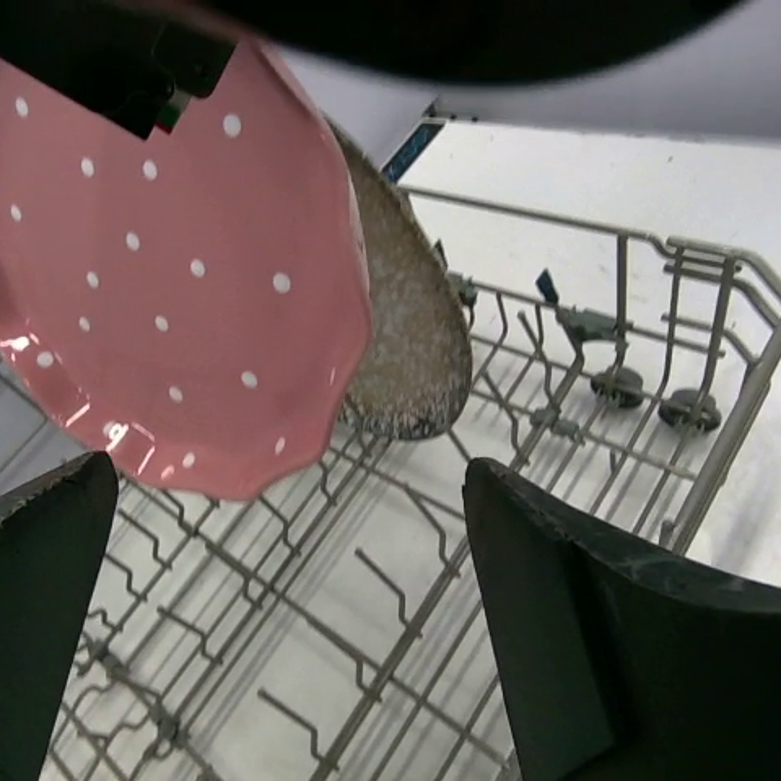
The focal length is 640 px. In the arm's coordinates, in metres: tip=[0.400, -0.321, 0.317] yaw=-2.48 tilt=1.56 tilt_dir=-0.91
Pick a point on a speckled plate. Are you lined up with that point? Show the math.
Speckled plate: pixel (166, 285)
Where the gripper would land if lowered vertically: (488, 725)
Gap right in the picture: about -0.055 m
Gap up in the picture: about 0.099 m
Picture right, in the arm's axes = (cos(yaw), sin(yaw)) = (cos(-2.48), sin(-2.48)) = (-0.789, -0.614)
Picture up, in the arm's axes = (-sin(yaw), cos(yaw)) = (0.614, -0.789)
Move = gap right * picture right + gap up * picture up = -0.055 * (-0.789, -0.614) + 0.099 * (0.614, -0.789) = (0.104, -0.044) m
New position = tip + move = (0.400, -0.321) + (0.104, -0.044) = (0.504, -0.365) m
Distance to move = sqrt(0.104^2 + (-0.044)^2) = 0.113 m
Lined up (within 0.02 m)? 0.113 >= 0.02, so no
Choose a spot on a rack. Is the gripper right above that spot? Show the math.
Rack: pixel (290, 635)
Where the gripper would land if lowered vertically: (488, 725)
Gap right in the picture: about -0.125 m
Gap up in the picture: about 0.067 m
Picture right, in the arm's axes = (cos(yaw), sin(yaw)) = (cos(-2.48), sin(-2.48)) = (-0.789, -0.614)
Picture up, in the arm's axes = (-sin(yaw), cos(yaw)) = (0.614, -0.789)
Move = gap right * picture right + gap up * picture up = -0.125 * (-0.789, -0.614) + 0.067 * (0.614, -0.789) = (0.140, 0.024) m
New position = tip + move = (0.400, -0.321) + (0.140, 0.024) = (0.540, -0.297) m
Distance to move = sqrt(0.140^2 + 0.024^2) = 0.142 m
Lined up (within 0.02 m)? 0.142 >= 0.02, so no
